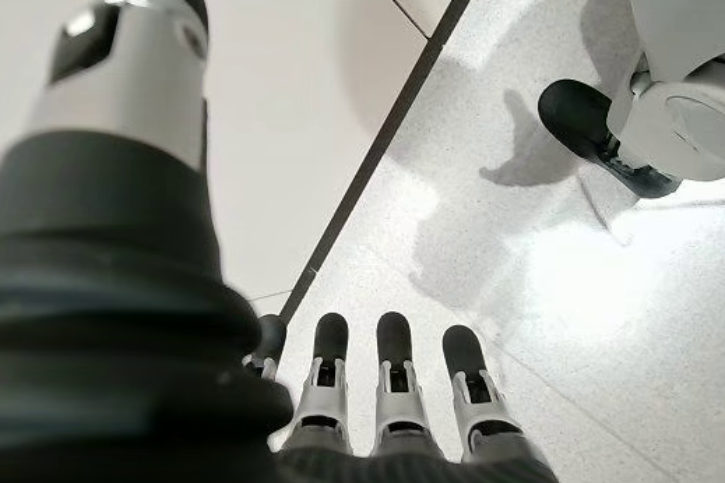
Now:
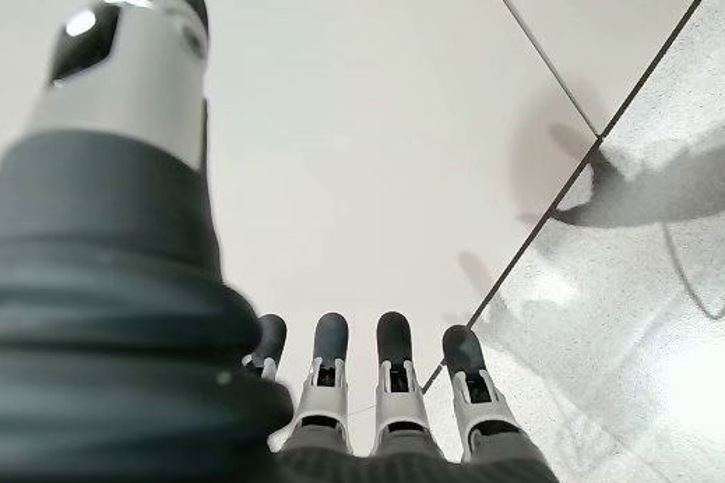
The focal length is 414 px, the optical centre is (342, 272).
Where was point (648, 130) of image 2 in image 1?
[477, 36]
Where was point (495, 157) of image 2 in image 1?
[316, 47]
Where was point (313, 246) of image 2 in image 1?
hidden
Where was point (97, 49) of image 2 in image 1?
on the gripper
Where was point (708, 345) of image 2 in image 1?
[522, 227]
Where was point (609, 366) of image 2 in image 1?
[450, 254]
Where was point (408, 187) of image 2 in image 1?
[222, 69]
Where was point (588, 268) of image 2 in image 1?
[432, 170]
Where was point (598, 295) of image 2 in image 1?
[440, 193]
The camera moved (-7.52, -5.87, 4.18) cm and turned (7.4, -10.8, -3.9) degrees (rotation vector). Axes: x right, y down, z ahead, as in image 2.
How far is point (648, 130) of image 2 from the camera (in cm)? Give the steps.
Same point in image 1: (477, 36)
Lens distortion: small
Corrected for the turn = (477, 36) rotated by (-7.4, 10.8, 3.9) degrees = (573, 98)
Disparity in x = 573 - 648 = -75 px
Pixels from centre = 573 - 342 = 231 px
Depth = (focal length × move right - pixels from centre × move ahead) / disparity = (414 × (-7.52) - 231 × 4.18) / (-75) = (-3113.28 - 965.58) / (-75) = -4078.86 / (-75) = 54.4 cm
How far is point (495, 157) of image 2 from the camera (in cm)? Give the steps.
Same point in image 1: (316, 47)
Lens distortion: small
Corrected for the turn = (316, 47) rotated by (-7.4, 10.8, 3.9) degrees = (407, 112)
Disparity in x = 407 - 495 = -88 px
Pixels from centre = 407 - 342 = 65 px
Depth = (focal length × move right - pixels from centre × move ahead) / disparity = (414 × (-7.52) - 65 × 4.18) / (-88) = (-3113.28 - 271.7) / (-88) = -3384.98 / (-88) = 38.5 cm
